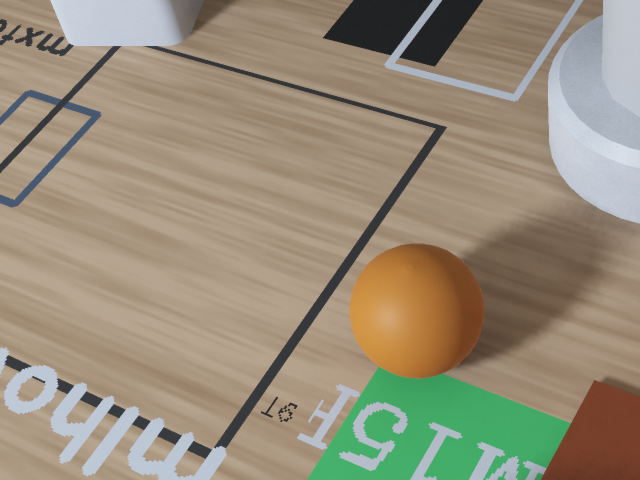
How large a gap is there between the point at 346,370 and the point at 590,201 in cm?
10.6

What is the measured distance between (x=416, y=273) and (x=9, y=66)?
0.257 m

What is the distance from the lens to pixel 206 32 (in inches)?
20.37

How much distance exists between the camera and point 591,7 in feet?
1.591

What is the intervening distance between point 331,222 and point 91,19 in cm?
16.1

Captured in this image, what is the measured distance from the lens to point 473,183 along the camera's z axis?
1.416ft

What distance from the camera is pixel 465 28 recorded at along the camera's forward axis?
49.0 centimetres

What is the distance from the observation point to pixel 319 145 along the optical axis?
1.504ft

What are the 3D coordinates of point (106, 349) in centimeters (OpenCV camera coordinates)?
(-7.5, 3.8, 40.9)

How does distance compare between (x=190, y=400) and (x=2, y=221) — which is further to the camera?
(x=2, y=221)

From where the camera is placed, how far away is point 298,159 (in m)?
0.455

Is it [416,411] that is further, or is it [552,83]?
[552,83]

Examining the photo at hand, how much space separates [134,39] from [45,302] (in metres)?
0.144

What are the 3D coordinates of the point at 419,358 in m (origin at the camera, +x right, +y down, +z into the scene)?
(0.030, 0.036, 0.354)

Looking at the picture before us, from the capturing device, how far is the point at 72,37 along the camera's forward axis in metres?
0.523

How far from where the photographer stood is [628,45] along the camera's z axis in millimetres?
374

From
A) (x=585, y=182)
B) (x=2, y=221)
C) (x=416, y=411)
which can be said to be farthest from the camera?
(x=2, y=221)

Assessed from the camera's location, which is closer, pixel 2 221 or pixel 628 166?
pixel 628 166

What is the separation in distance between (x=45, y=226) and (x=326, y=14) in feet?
0.510

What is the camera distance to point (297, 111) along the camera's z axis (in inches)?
18.64

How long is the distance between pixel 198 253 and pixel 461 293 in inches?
4.63

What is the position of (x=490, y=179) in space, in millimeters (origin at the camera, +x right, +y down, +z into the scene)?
(63, -22, 431)

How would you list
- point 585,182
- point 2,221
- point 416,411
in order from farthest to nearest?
point 2,221 > point 585,182 > point 416,411
